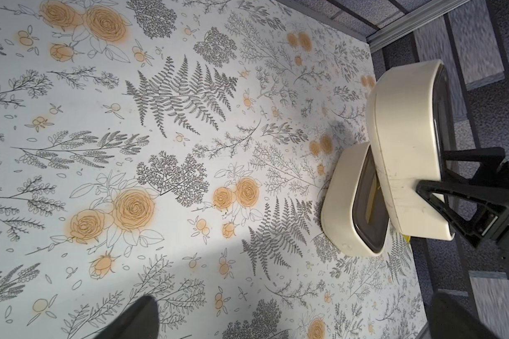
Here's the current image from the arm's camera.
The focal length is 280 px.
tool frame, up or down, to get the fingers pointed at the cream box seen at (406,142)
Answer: Down.
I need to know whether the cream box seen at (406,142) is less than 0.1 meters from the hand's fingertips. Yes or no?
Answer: No.
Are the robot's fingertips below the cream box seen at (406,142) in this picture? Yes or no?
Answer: Yes.
